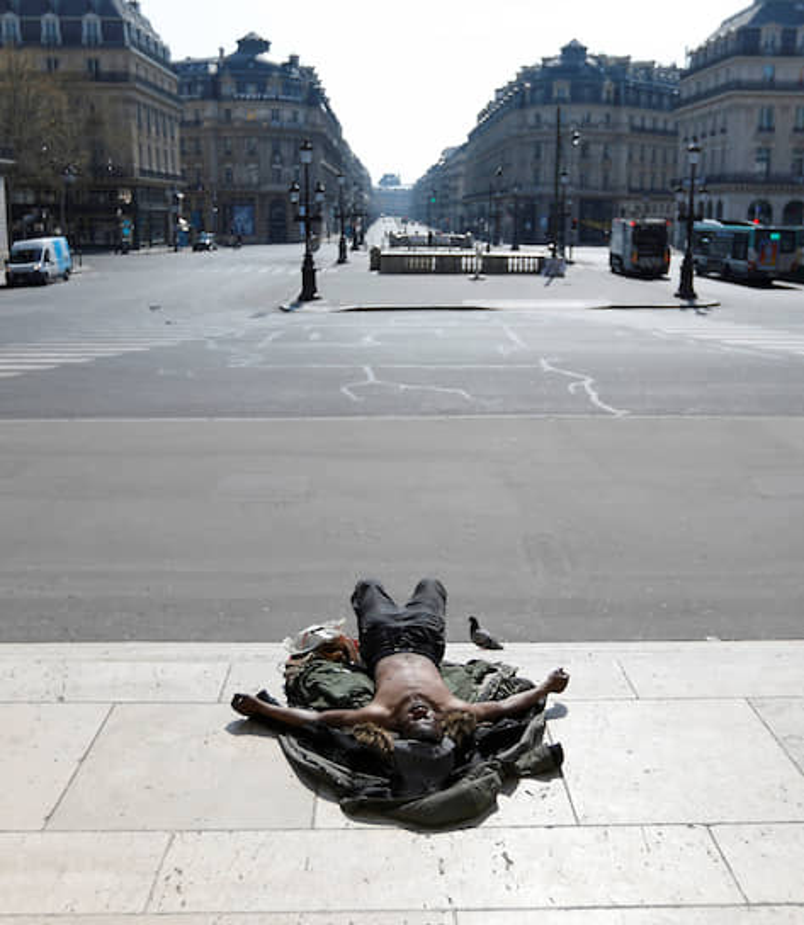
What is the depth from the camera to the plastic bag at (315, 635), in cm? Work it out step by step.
Edges: (285, 649), (345, 625)
Actual size parallel to the image plane ≈ 37.1 cm
Size in the image = √((345 - 285)² + (649 - 625)²) = 65 px
Focal length ≈ 1000 px
Distance = focal length · actual size / size in the image = 1000 · 37.1 / 65 = 570.8 cm
